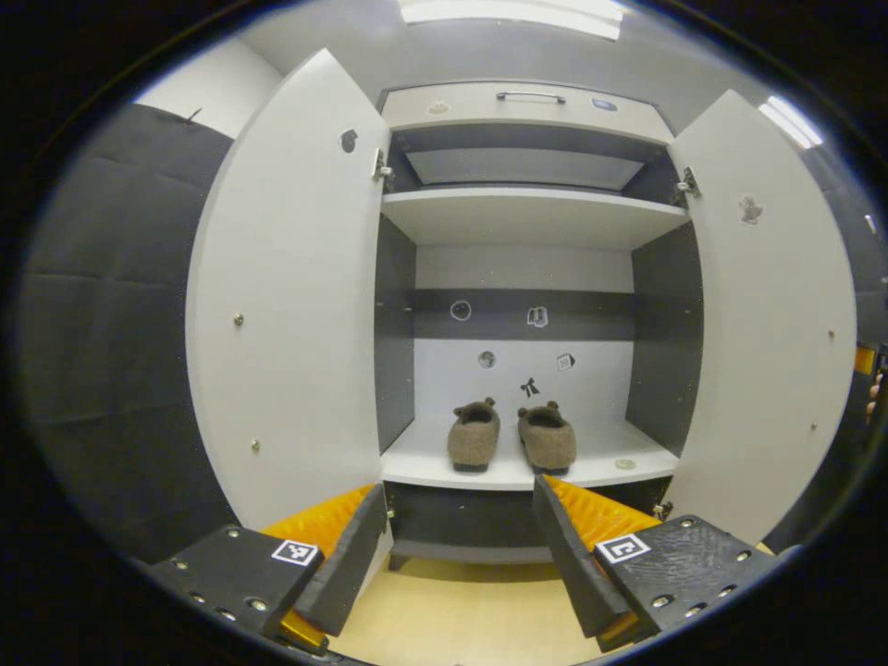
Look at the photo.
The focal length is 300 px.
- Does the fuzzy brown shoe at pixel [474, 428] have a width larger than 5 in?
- No.
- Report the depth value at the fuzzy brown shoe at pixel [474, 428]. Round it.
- Depth: 43 cm.
